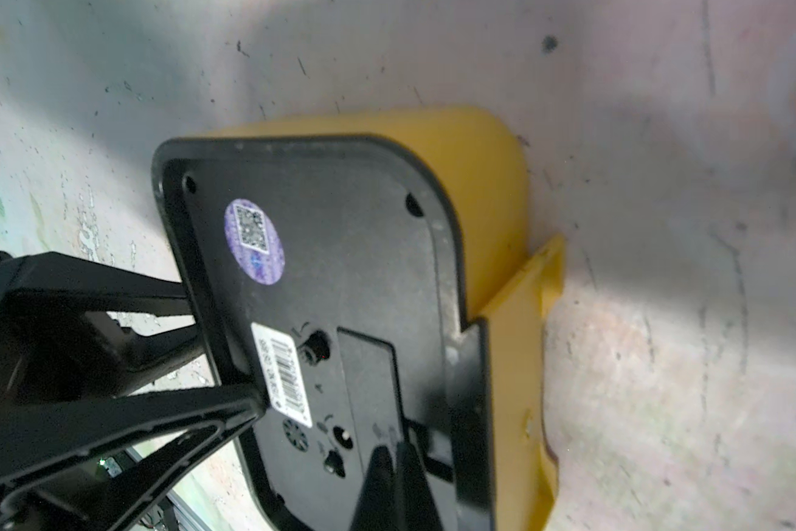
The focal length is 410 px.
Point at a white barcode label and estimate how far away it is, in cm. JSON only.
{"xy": [276, 344], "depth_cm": 11.0}
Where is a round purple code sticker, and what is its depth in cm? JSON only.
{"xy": [252, 235], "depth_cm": 10.3}
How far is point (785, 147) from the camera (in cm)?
7.4
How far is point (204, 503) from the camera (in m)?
0.347
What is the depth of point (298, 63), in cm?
13.0
